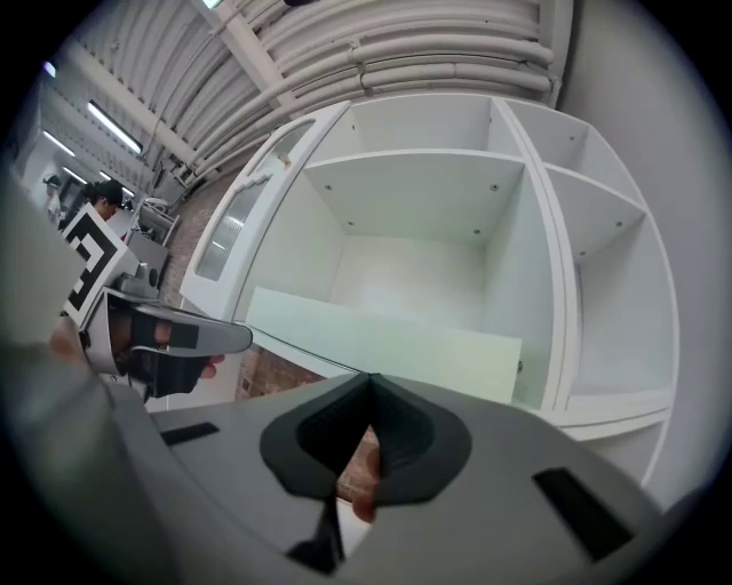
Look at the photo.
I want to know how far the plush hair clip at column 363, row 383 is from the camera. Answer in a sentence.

I don't see any plush hair clip in this image.

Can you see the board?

Yes

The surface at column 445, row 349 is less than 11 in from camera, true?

Yes

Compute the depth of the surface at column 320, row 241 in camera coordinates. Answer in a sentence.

The camera is 15.8 in from the surface at column 320, row 241.

